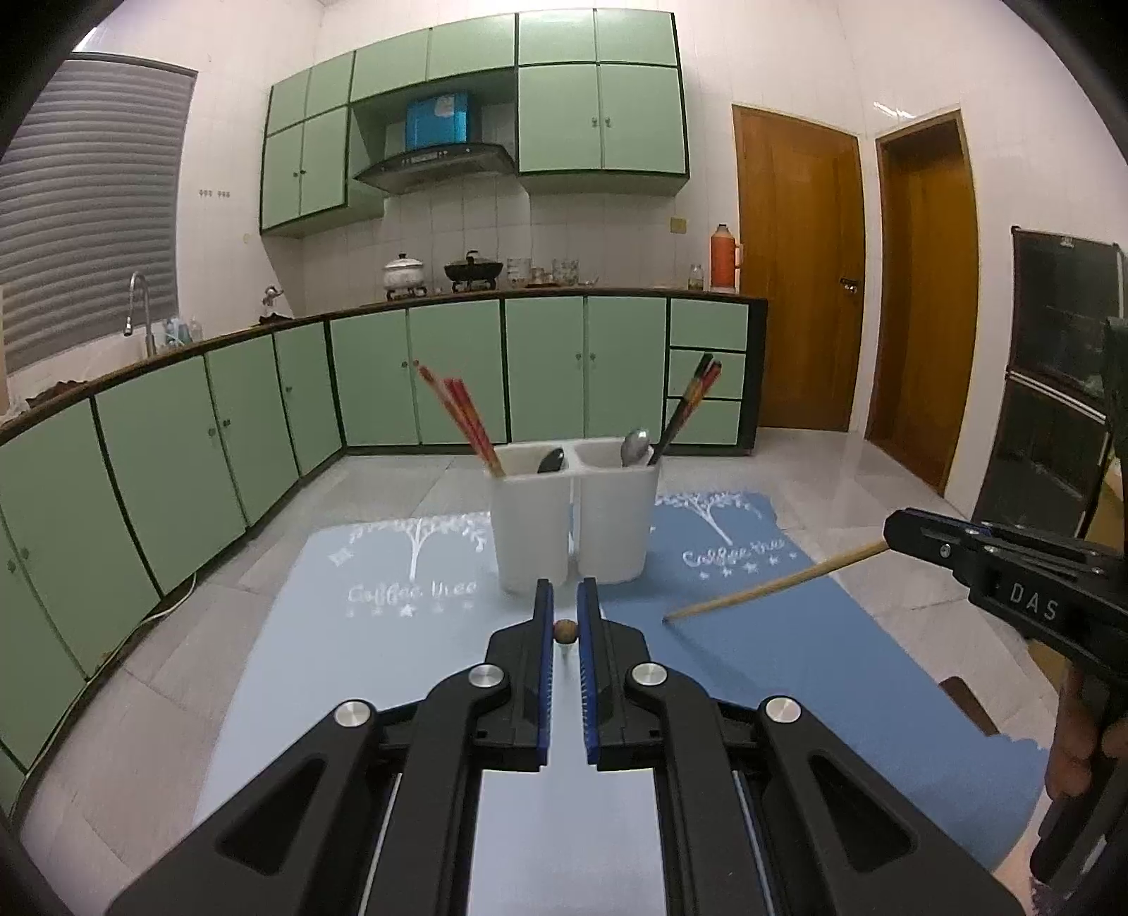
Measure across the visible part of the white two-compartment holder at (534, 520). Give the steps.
Real size ≈ 14.4 cm
Opposite edges: (491, 519), (652, 511)
Size in the image = √((652 - 491)² + (519 - 511)²) = 161 px
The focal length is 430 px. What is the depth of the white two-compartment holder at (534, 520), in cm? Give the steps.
Distance from the camera = focal length × real size / size in the image = 430 × 14.4 / 161 = 38.5 cm
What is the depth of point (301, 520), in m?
1.542
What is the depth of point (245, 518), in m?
1.352
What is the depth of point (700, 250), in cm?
212.4
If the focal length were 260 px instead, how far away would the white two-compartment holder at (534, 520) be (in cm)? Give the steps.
Distance from the camera = focal length × real size / size in the image = 260 × 14.4 / 161 = 23.3 cm
